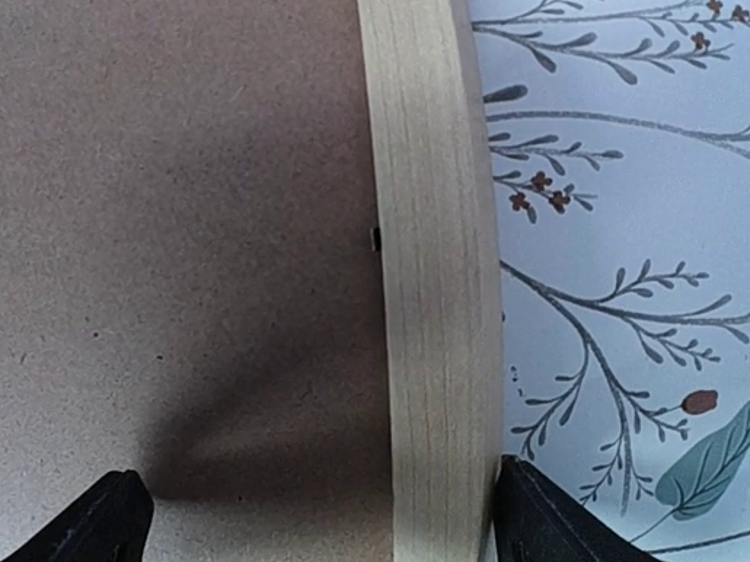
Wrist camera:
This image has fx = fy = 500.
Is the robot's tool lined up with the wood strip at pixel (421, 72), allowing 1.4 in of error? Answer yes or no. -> no
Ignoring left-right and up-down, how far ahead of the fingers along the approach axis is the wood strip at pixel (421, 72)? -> Around 3.4 cm forward.
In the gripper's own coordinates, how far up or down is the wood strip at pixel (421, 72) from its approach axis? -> Move the gripper 7.9 cm up.
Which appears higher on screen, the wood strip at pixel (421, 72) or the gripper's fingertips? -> In the image, the wood strip at pixel (421, 72) appears higher than the gripper's fingertips.
